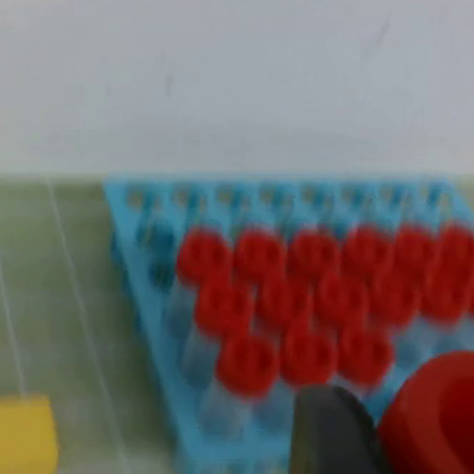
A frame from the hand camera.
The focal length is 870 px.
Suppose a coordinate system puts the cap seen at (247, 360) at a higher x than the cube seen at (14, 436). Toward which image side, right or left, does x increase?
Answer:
Right.
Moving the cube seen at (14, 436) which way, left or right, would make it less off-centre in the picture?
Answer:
Right.
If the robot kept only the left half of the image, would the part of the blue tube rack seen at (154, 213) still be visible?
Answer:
Yes.
